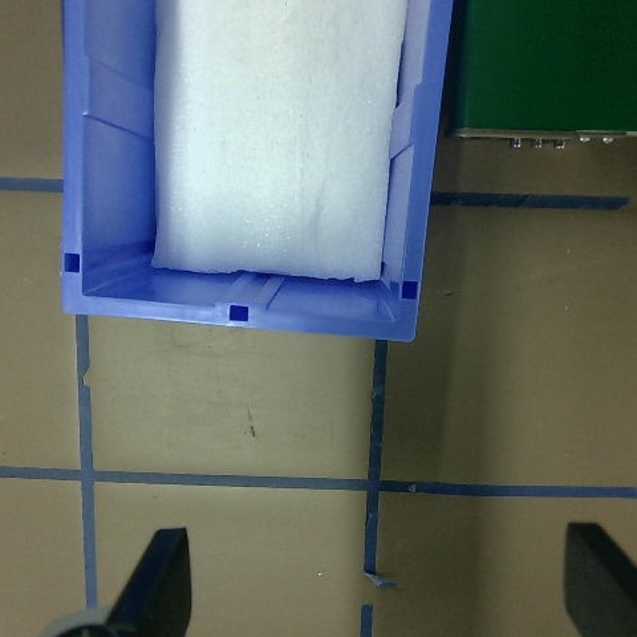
Operator: How would the gripper need to translate, in its own coordinates, for its tips to touch the blue bin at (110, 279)?
[A] left by 6 in, up by 2 in and forward by 9 in
[B] left by 6 in, down by 2 in and forward by 9 in
[C] right by 6 in, down by 2 in and forward by 9 in
[D] right by 6 in, up by 2 in and forward by 9 in
Robot: A
